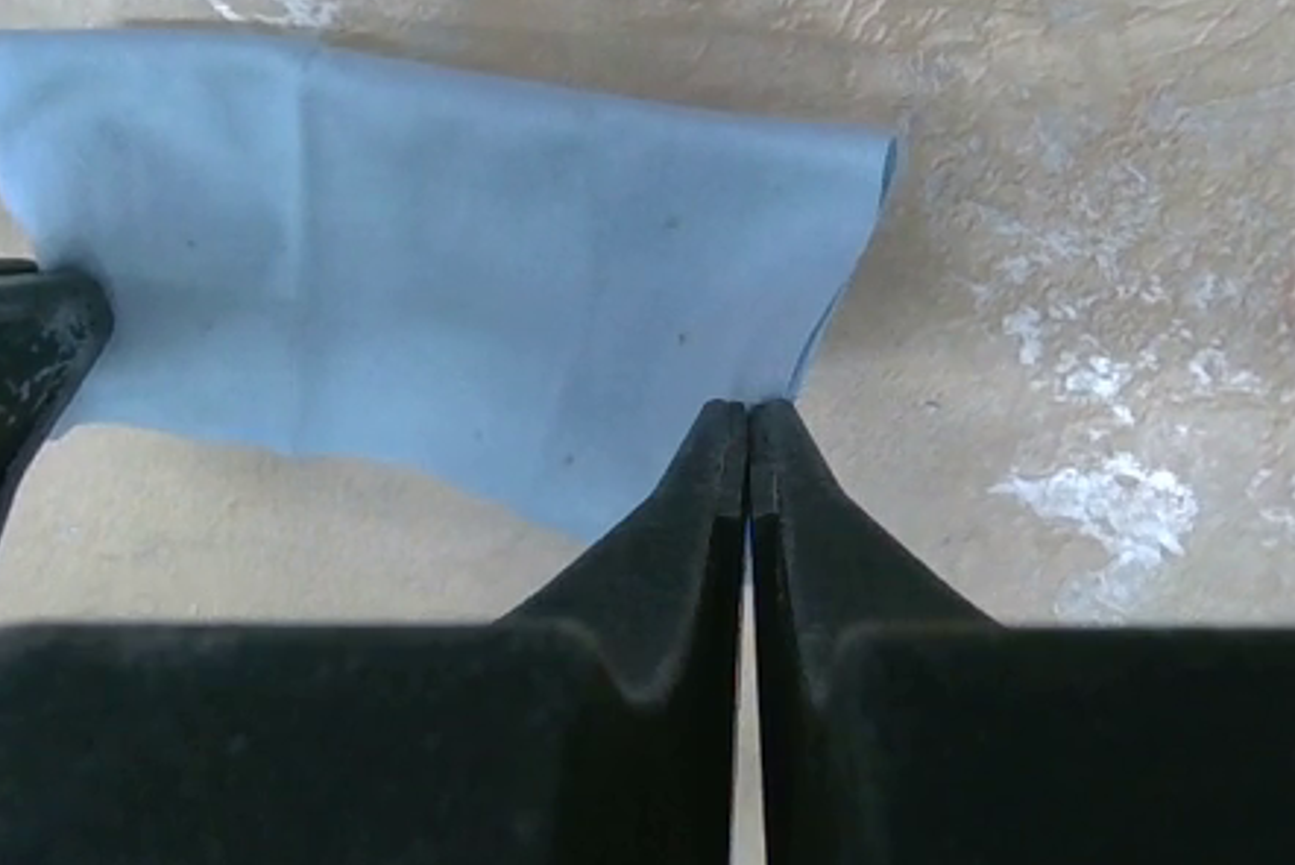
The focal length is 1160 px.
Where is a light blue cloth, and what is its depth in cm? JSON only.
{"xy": [493, 285], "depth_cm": 17.2}
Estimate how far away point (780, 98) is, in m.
0.178
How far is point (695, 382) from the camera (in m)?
0.166
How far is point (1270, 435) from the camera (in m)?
0.188
